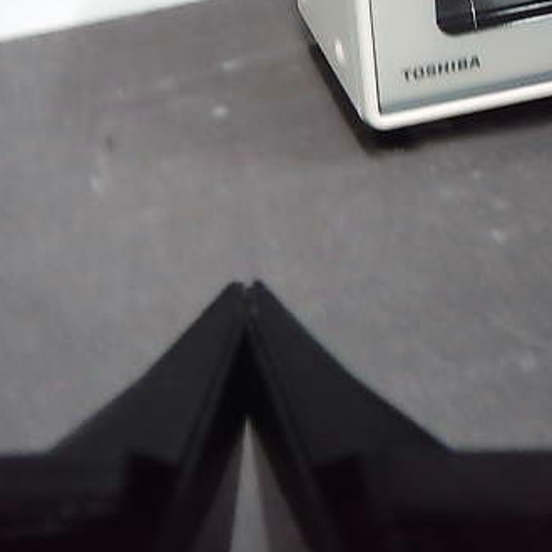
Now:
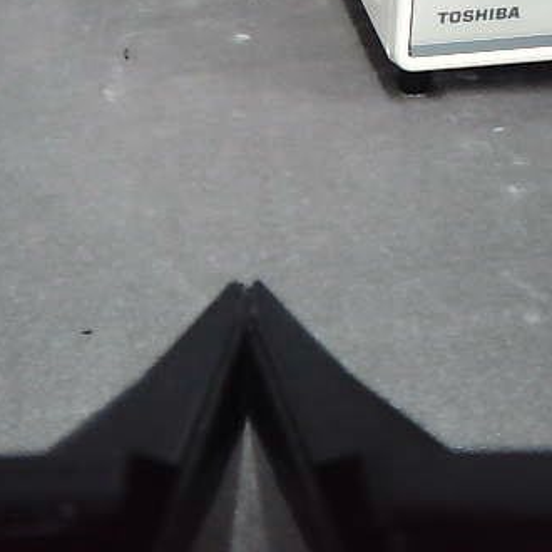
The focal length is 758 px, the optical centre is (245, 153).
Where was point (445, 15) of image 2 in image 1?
[409, 72]
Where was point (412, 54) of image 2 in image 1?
[383, 113]
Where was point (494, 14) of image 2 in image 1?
[455, 65]
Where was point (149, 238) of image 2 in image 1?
[145, 327]
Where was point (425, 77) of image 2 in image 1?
[400, 131]
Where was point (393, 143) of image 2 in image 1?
[376, 200]
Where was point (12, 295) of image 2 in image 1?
[14, 402]
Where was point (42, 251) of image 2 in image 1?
[40, 353]
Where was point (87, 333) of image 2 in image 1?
hidden
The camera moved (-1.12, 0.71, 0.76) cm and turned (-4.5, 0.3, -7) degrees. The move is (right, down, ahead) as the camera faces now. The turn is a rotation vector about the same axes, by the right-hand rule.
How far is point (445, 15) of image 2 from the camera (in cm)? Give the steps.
Match in image 1: (409, 72)
Lens distortion: small
With the camera's turn undone = (409, 72) rotated by (4.5, -0.3, 7) degrees = (419, 32)
Parallax in x = 419 − 445 = -26 px
Pixels from centre = 419 − 245 = 174 px
Depth = (focal length × move right − pixels from centre × move ahead) ÷ parallax = (758 × (-1.12) − 174 × 0.76) ÷ (-26) = (-848.96 − 132.24) ÷ (-26) = -981.2 ÷ (-26) = 37.7 cm
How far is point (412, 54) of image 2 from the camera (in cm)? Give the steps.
Match in image 1: (383, 113)
Lens distortion: small
With the camera's turn undone = (383, 113) rotated by (4.5, -0.3, 7) degrees = (387, 70)
Parallax in x = 387 − 412 = -25 px
Pixels from centre = 387 − 245 = 142 px
Depth = (focal length × move right − pixels from centre × move ahead) ÷ parallax = (758 × (-1.12) − 142 × 0.76) ÷ (-25) = (-848.96 − 107.92) ÷ (-25) = -956.88 ÷ (-25) = 38.3 cm
